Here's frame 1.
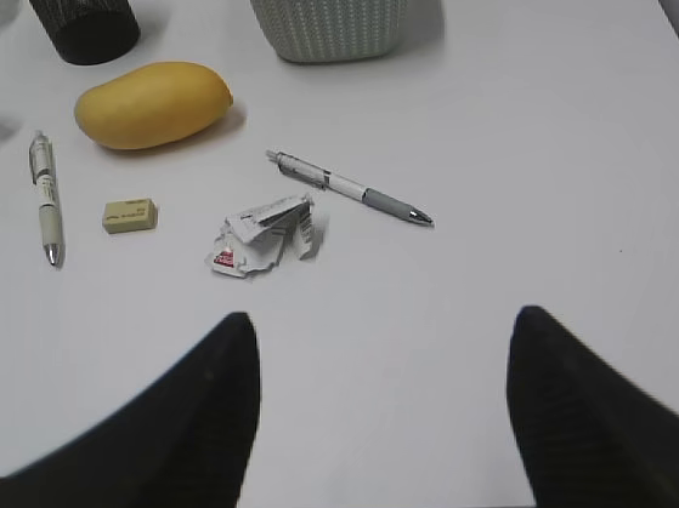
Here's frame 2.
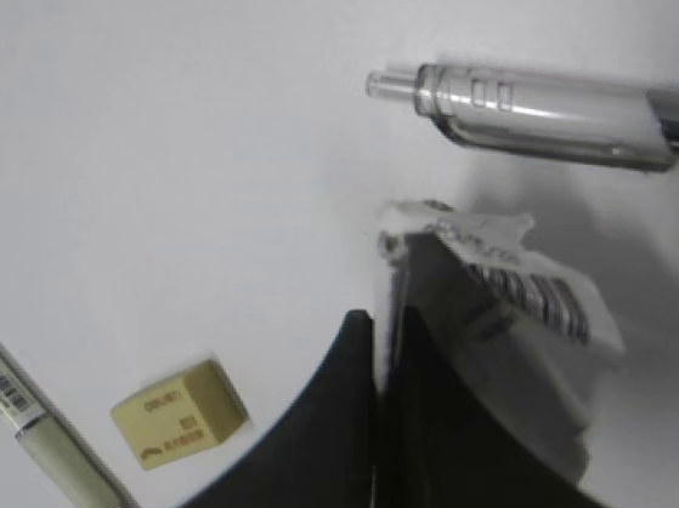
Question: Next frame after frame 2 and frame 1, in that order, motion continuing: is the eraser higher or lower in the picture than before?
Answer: Higher.

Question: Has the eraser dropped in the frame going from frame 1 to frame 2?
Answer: Yes.

